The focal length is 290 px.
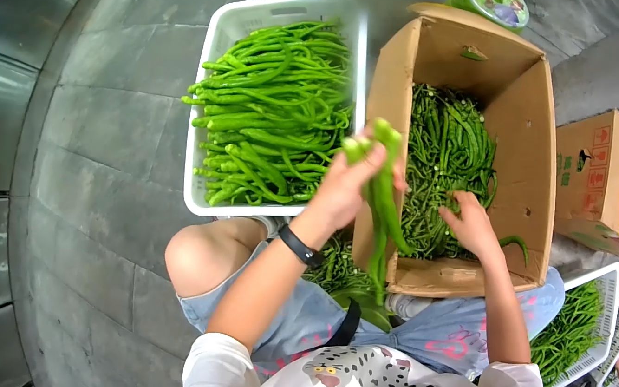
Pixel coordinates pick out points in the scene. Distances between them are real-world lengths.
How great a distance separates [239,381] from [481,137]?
0.817 metres

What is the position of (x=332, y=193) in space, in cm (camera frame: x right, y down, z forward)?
(2.6, 0.0, 31.3)

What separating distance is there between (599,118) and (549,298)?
53.7 centimetres

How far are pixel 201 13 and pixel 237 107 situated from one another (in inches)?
29.85

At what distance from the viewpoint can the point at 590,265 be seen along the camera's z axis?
689 mm

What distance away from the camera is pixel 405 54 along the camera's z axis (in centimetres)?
45.5

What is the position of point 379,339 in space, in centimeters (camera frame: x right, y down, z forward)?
(12.3, 27.0, 46.7)

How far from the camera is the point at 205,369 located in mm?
259

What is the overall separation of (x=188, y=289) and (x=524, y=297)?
0.607 metres

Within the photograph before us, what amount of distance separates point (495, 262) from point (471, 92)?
1.998ft

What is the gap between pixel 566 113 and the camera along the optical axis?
0.603 meters

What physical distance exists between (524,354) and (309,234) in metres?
0.375

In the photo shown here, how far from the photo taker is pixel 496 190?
0.648m

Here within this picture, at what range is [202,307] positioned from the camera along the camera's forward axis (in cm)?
35.6

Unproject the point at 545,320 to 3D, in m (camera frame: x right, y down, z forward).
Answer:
(0.470, 0.250, 0.385)

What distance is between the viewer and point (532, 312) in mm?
396

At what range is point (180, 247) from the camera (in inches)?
14.35

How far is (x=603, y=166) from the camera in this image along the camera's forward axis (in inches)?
15.66
